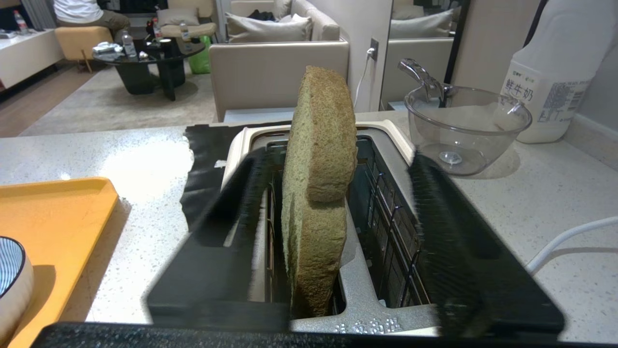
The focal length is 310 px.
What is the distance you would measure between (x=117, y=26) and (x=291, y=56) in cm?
244.8

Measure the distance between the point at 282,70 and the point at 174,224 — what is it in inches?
67.98

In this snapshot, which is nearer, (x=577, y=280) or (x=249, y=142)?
(x=249, y=142)

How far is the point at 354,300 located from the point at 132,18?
13.782 ft

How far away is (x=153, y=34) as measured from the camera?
2917mm

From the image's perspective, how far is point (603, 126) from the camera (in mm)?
494

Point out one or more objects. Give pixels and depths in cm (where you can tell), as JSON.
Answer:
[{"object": "clear glass bowl", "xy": [463, 130]}, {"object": "bread", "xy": [318, 183]}, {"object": "cream toaster", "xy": [386, 140], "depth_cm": 22.2}]

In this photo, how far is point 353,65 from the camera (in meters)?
1.914

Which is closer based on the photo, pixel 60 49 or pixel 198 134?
pixel 198 134

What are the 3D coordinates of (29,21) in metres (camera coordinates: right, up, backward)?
(-2.806, 1.549, -3.116)

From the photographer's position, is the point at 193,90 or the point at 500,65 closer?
the point at 500,65

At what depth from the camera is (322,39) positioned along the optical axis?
1.974 meters

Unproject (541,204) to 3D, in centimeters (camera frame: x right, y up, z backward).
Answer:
(30.8, -3.7, -41.2)

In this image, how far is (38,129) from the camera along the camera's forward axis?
230.3cm

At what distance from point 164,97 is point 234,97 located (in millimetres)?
1168

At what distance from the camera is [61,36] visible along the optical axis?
3.063m

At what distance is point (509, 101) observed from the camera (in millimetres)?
472

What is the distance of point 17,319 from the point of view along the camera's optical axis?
25.0cm
